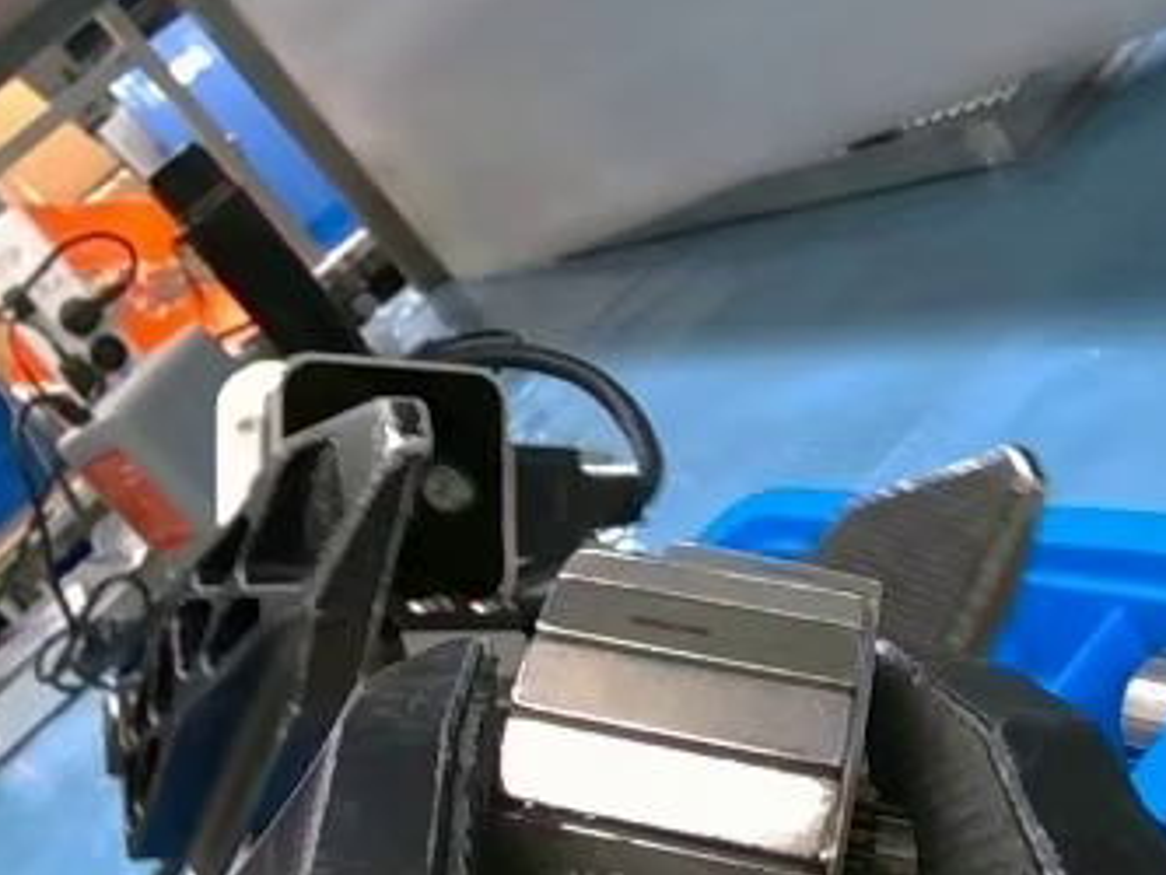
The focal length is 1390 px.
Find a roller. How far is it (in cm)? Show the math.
Pixel: (670, 817)
Opposite edges: (503, 786), (844, 847)
Size in pixels = sqrt((844 - 503)**2 + (847 - 786)**2) = 346 px
Physical size ~ 2.1 cm
Depth = focal length * physical size / size in pixels = 1390 * 2.1 / 346 = 8.4 cm
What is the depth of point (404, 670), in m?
0.094
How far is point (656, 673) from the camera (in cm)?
9.1
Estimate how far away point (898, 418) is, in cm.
57.9
